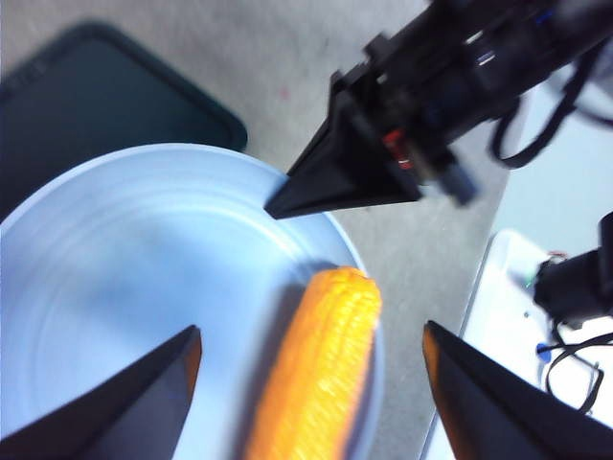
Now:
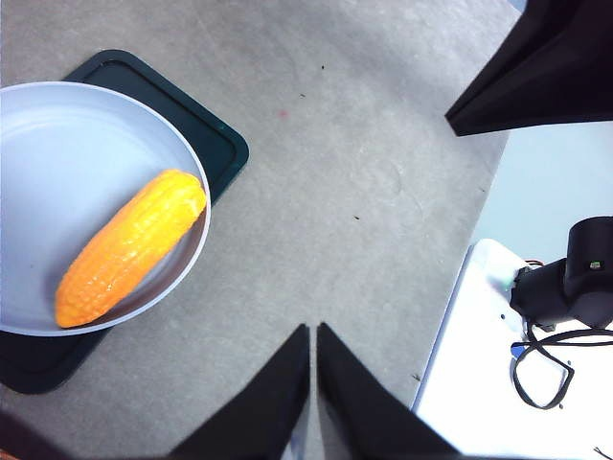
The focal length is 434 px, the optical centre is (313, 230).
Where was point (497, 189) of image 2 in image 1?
[516, 176]
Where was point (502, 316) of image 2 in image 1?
[525, 315]
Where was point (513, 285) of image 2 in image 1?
[536, 280]
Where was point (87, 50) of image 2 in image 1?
[62, 21]
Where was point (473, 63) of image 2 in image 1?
hidden
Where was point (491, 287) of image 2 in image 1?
[513, 282]
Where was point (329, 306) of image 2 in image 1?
hidden
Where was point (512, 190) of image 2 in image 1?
[532, 177]
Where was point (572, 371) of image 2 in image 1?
[601, 373]
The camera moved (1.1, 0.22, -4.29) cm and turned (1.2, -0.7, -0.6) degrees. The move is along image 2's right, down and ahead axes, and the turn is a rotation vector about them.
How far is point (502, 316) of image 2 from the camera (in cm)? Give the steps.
In image 1: (525, 315)
Lens distortion: small
With the camera's turn undone = (525, 315) rotated by (-1.2, 0.7, 0.6) degrees = (532, 327)
Disparity in x = 532 − 502 = 30 px
Pixels from centre = 532 − 313 = 219 px
Depth = (focal length × move right − pixels from centre × move ahead) ÷ disparity = (434 × 1.1 − 219 × (-4.29)) ÷ 30 = (477.4 − (-939.51)) ÷ 30 = 1416.91 ÷ 30 = 47.2 cm
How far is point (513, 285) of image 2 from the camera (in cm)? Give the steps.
In image 1: (536, 280)
Lens distortion: small
With the camera's turn undone = (536, 280) rotated by (-1.2, 0.7, 0.6) degrees = (543, 292)
Disparity in x = 543 − 513 = 30 px
Pixels from centre = 543 − 313 = 230 px
Depth = (focal length × move right − pixels from centre × move ahead) ÷ disparity = (434 × 1.1 − 230 × (-4.29)) ÷ 30 = (477.4 − (-986.7)) ÷ 30 = 1464.1 ÷ 30 = 48.8 cm
